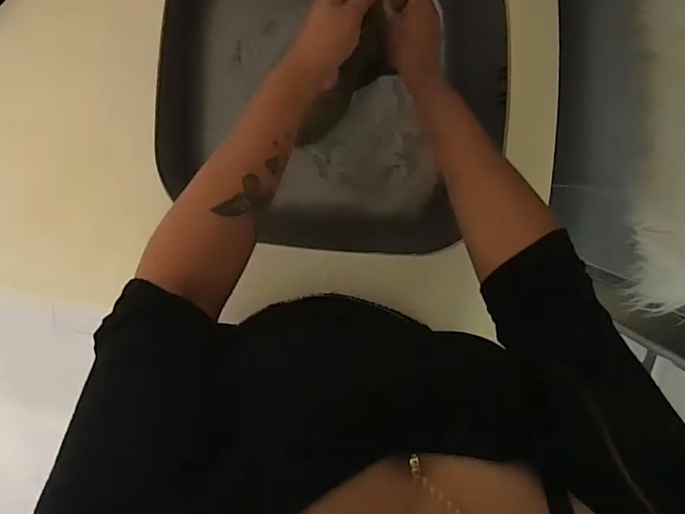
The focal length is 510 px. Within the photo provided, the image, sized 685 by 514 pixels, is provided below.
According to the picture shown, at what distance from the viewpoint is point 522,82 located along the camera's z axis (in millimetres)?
516

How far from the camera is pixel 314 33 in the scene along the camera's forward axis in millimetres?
383

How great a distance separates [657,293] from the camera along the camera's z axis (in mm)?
395

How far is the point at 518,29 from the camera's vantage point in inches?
19.87

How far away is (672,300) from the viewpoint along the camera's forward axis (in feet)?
1.261

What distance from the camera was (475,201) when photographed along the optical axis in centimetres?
41.3

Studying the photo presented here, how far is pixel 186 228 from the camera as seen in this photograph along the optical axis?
1.121 ft

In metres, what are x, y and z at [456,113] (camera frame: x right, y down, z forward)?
(0.105, -0.122, 0.425)

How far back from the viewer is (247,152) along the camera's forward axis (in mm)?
358

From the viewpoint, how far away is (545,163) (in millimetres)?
536

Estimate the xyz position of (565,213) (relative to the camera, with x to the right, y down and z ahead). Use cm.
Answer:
(25.9, -4.2, 53.6)
